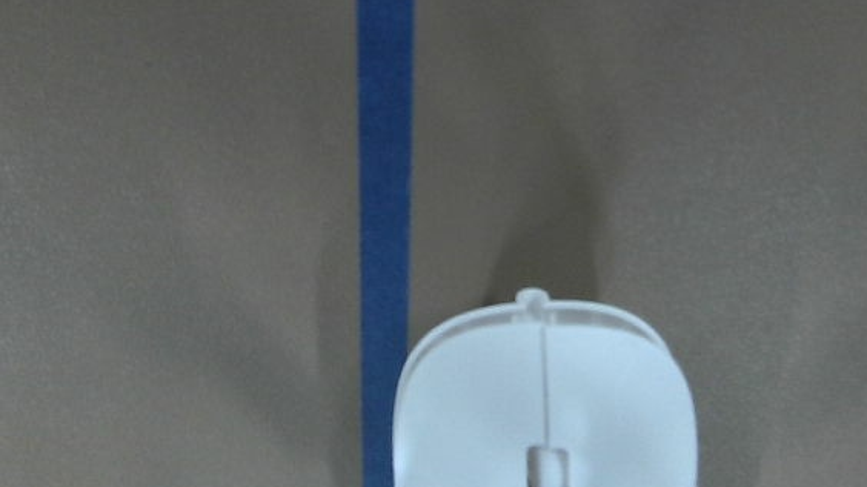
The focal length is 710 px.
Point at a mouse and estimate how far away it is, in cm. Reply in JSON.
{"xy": [544, 421], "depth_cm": 13.3}
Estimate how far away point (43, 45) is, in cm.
12.4
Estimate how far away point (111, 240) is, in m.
0.139
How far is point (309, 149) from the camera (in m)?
0.134
